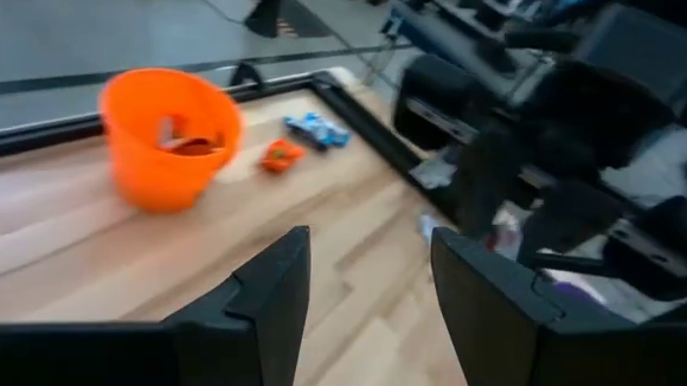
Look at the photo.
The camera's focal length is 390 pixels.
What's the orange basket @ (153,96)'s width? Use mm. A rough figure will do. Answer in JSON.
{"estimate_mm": 140}

